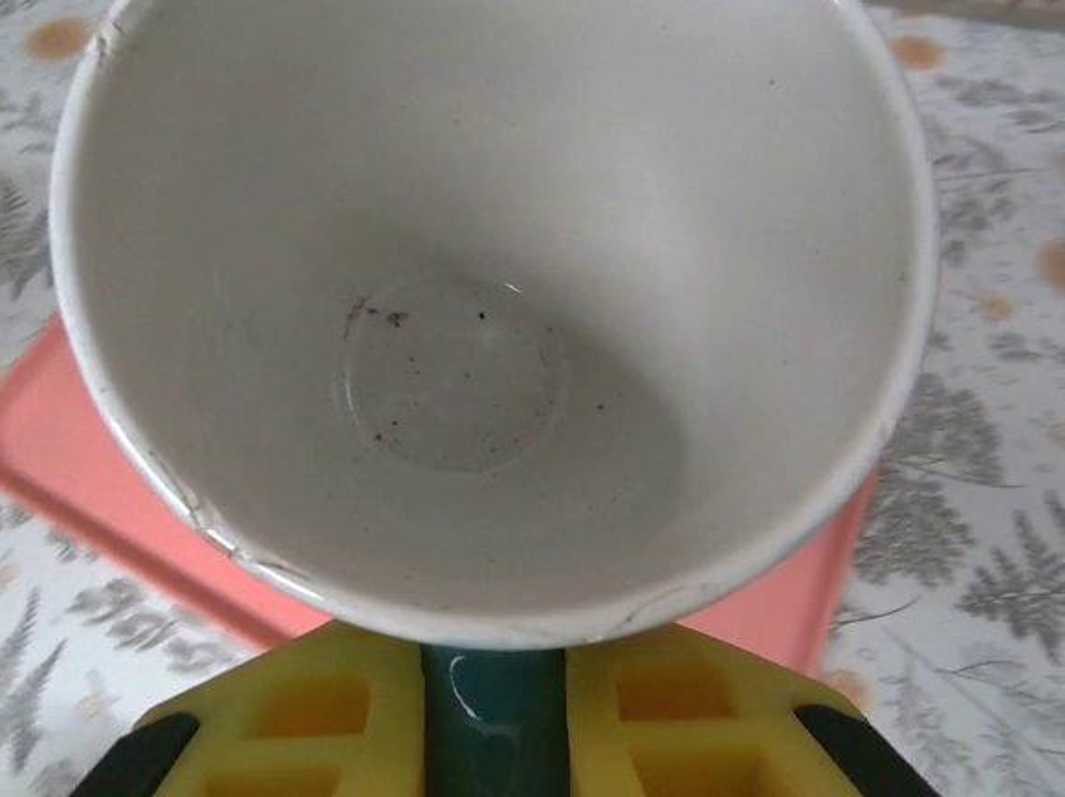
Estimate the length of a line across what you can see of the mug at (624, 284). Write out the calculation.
Real span ~ 7.8 cm
Opposite edges: (57, 284), (933, 284)
Span in pixels = 933 - 57 = 876 px
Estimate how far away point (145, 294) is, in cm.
7.4
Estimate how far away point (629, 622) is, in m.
0.055
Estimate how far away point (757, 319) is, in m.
0.089
